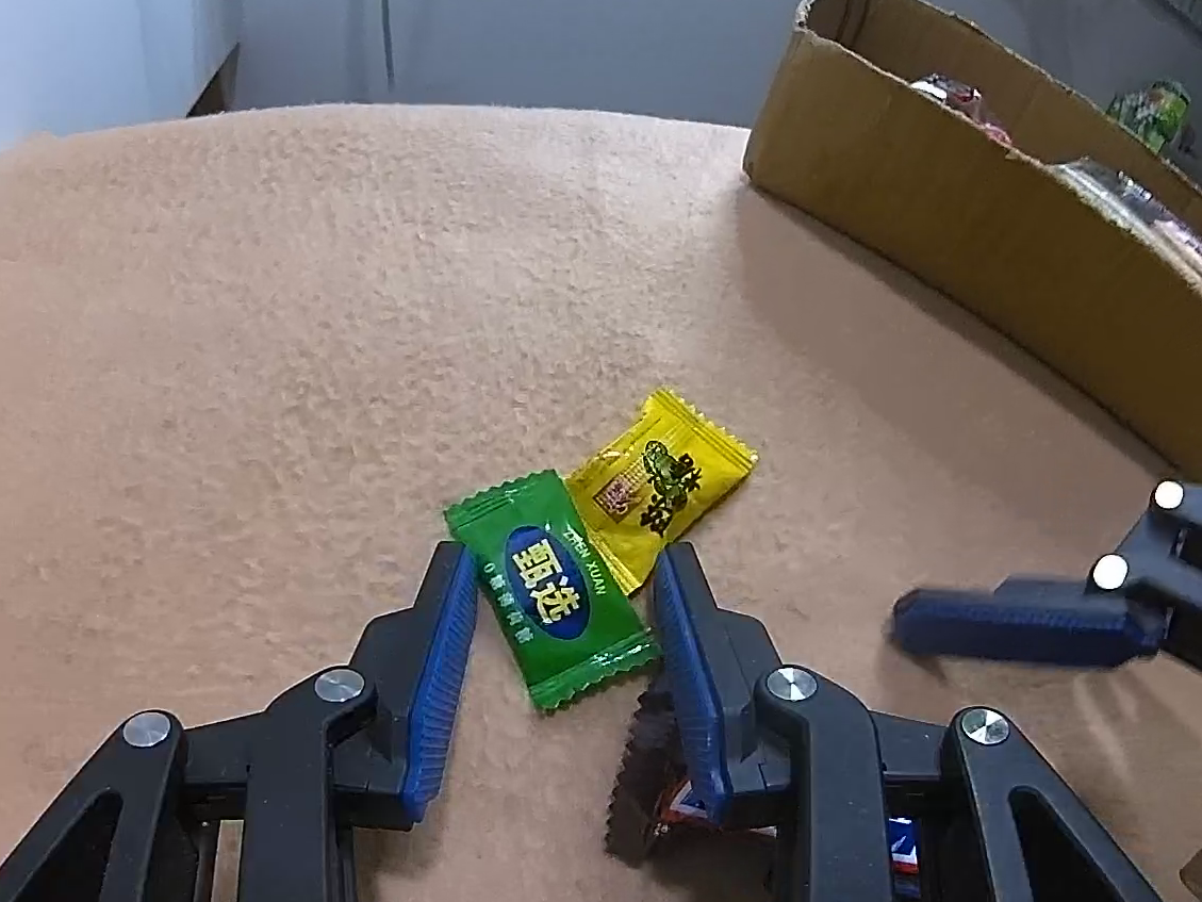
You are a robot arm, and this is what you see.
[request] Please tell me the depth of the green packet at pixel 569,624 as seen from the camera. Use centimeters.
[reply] Around 11.3 centimeters
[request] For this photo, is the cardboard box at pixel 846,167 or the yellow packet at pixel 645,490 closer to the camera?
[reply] The yellow packet
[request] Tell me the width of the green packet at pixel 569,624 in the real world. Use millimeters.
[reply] Around 22 millimeters
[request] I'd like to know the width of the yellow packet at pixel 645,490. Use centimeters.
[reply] Around 2.3 centimeters
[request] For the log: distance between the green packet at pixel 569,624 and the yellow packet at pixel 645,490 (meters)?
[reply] Around 0.030 meters
